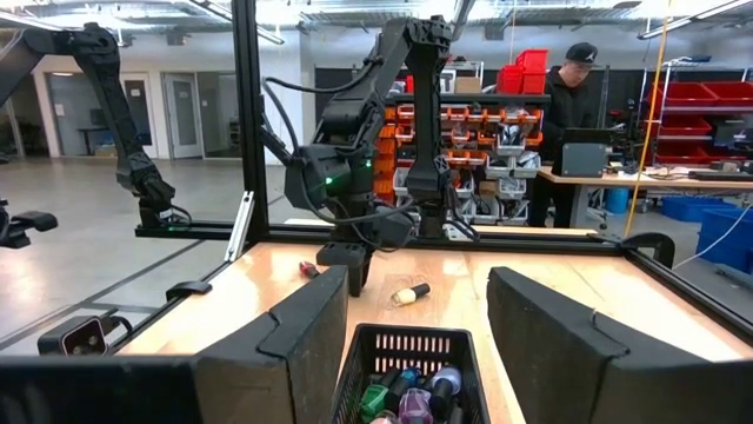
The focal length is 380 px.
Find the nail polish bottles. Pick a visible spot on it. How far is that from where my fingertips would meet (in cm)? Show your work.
Where the fingertips would meet: at (412, 279), depth ≈ 10.9 cm
Nail polish bottles: at (406, 395), depth ≈ 33.8 cm
Forward = object depth - fingertip depth = 33.8 - 10.9 = 22.9 cm
Right of the fingertips ≈ 1.7 cm
Down from the fingertips ≈ 14.2 cm
Total distance = sqrt(forward^2 + right^2 + down^2) = sqrt(22.9^2 + 1.7^2 + 14.2^2) = 27.0 cm
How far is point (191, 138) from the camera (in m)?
5.305
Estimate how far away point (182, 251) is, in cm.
305.9
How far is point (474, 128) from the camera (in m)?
2.186
